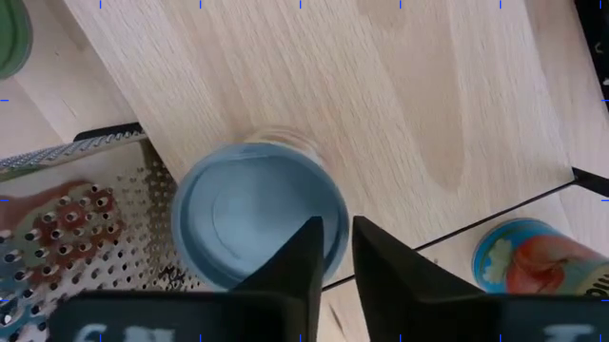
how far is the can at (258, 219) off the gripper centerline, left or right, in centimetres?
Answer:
left by 2.8
